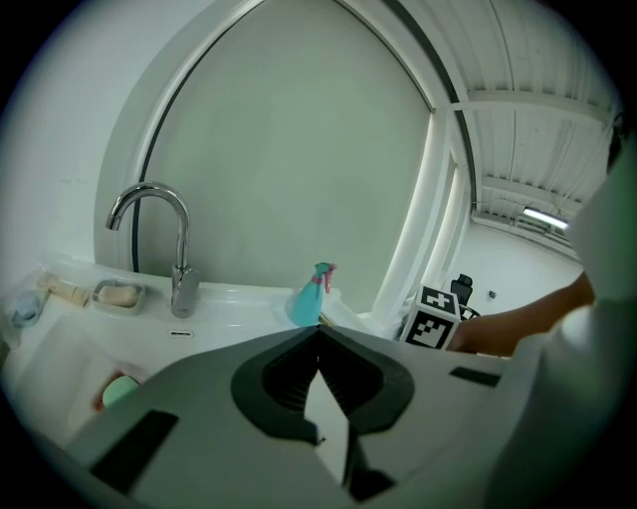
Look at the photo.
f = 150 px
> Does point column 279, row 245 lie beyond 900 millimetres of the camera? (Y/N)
N.
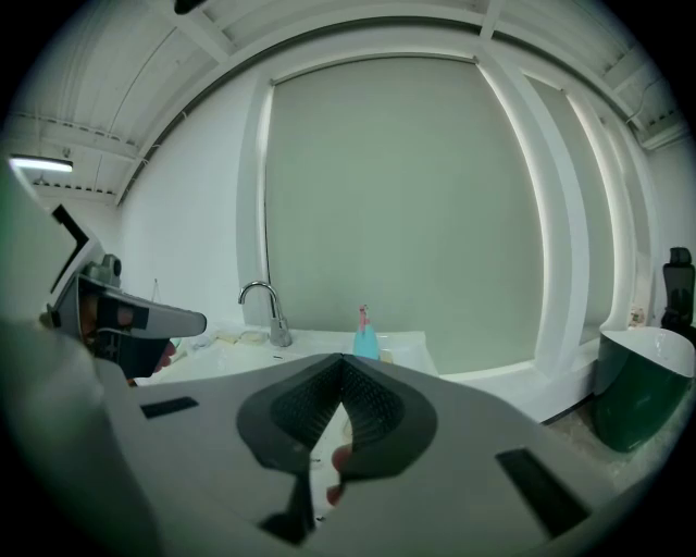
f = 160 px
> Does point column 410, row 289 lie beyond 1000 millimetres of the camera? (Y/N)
N.
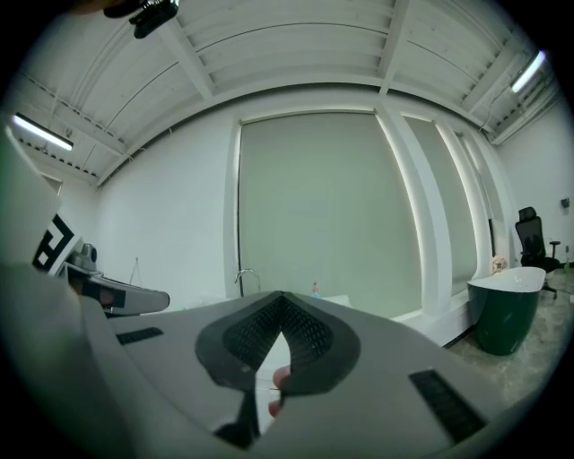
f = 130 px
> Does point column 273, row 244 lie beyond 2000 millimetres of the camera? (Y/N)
N.
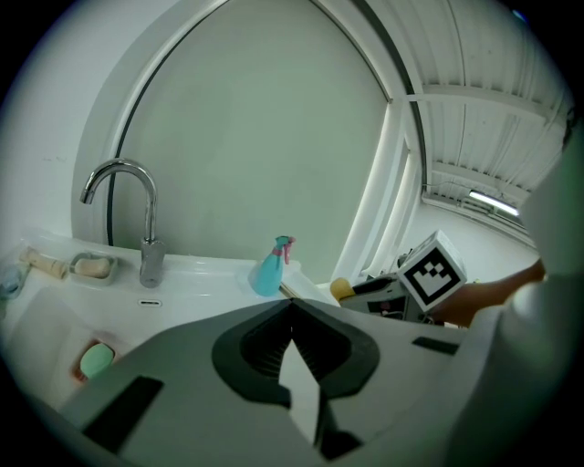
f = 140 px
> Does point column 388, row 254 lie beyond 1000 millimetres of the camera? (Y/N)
Y.
